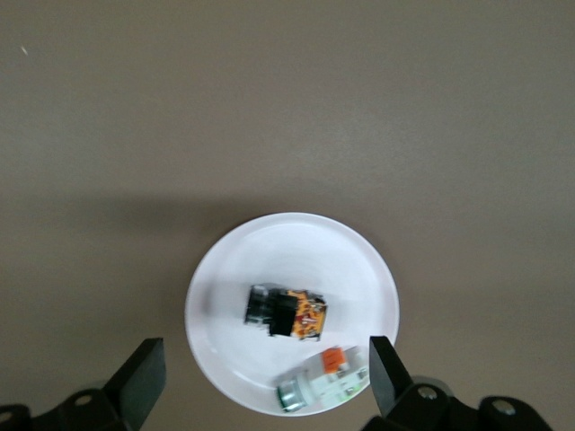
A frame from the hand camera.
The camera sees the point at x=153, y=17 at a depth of 292 millimetres.
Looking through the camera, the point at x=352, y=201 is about 311 millimetres away.
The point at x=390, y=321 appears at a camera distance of 309 millimetres.
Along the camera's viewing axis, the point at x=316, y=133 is 304 millimetres out.
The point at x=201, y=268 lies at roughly 299 millimetres from the camera.
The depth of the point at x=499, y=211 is 314 millimetres.
